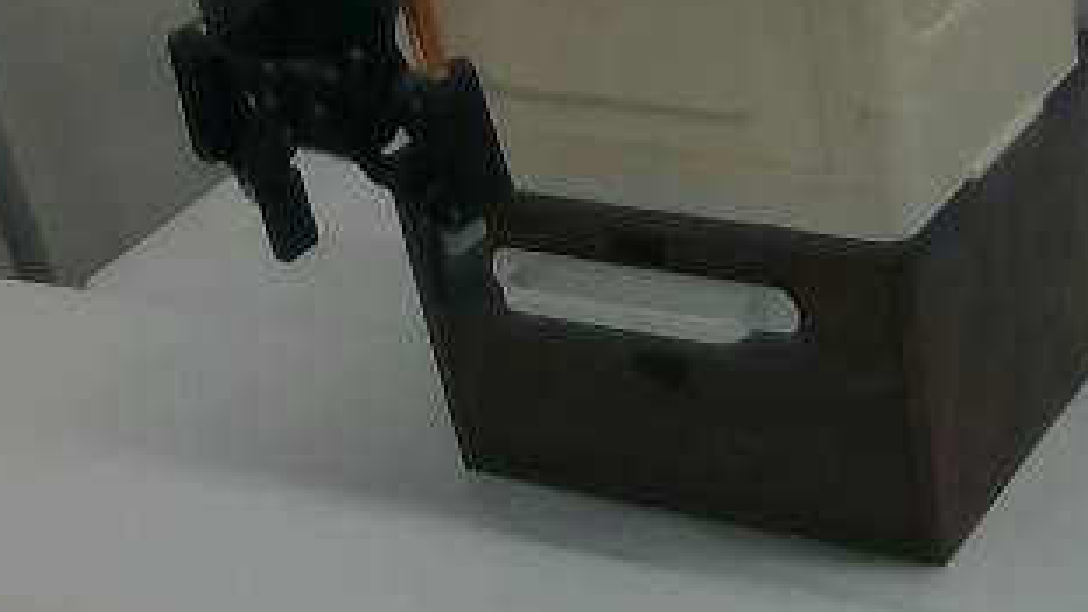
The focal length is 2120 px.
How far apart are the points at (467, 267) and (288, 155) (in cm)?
10.3
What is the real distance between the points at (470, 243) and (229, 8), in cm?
13.0
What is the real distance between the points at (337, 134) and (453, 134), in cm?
5.2
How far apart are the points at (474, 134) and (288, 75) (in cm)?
8.1
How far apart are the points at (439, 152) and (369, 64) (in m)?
0.042
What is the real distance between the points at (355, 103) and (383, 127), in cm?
1.4
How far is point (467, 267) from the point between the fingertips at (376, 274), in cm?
5.9
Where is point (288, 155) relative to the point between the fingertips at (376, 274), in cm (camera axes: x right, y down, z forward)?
-3.7, -5.0, 0.0
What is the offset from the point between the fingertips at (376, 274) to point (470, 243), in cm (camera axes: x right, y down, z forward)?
4.6, -0.9, -4.1
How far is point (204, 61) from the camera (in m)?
0.858
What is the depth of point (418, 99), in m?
0.793
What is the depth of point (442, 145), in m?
0.802
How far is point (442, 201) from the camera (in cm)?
82.1
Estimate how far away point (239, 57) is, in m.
0.798
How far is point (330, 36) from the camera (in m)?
0.791
